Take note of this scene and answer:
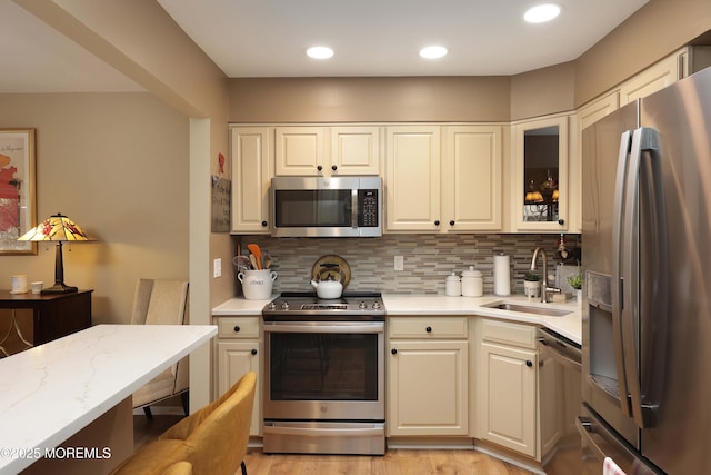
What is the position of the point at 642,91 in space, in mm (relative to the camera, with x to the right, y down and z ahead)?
(1359, -689, 1941)

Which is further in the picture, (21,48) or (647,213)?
(21,48)

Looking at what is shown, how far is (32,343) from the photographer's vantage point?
256 centimetres

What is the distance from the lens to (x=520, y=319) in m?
2.33

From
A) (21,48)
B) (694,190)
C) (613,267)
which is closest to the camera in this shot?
(694,190)

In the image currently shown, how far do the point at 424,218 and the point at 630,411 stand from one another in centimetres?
181

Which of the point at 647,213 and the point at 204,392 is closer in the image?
the point at 647,213

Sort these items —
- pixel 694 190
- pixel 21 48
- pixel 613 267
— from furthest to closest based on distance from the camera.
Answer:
pixel 21 48 → pixel 613 267 → pixel 694 190

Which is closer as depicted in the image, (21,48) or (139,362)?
(139,362)

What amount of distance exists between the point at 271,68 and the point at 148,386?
2.20 meters

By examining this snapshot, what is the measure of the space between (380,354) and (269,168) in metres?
1.46

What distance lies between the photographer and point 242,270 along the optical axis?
9.87 ft

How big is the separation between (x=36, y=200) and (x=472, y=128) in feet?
10.6

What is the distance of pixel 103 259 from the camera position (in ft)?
10.0

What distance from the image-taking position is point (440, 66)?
268 cm

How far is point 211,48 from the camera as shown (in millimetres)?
2410

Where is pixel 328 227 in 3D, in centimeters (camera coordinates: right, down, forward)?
(-18, -7, 276)

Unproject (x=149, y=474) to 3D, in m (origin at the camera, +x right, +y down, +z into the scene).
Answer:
(-0.46, 0.52, 0.91)

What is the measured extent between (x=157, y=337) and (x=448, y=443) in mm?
2000

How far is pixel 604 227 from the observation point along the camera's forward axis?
136 cm

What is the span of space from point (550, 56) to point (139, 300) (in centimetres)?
317

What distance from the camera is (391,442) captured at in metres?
2.61

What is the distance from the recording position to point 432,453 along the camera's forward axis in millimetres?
2559
